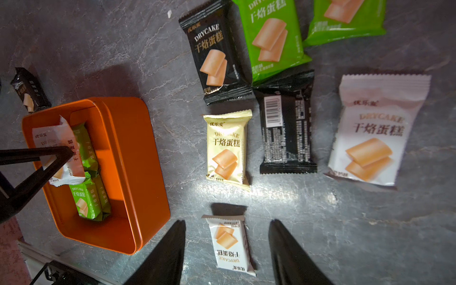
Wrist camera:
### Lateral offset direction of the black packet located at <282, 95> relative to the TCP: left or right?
right

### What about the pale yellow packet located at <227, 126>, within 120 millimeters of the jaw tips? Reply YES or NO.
YES

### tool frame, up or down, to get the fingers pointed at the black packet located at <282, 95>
up

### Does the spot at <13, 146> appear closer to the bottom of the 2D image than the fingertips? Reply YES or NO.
NO

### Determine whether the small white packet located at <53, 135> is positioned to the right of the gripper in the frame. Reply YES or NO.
NO

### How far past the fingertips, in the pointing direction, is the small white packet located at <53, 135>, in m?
~0.130 meters

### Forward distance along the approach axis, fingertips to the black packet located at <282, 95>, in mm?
~84 millimeters

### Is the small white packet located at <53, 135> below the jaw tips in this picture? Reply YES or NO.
NO

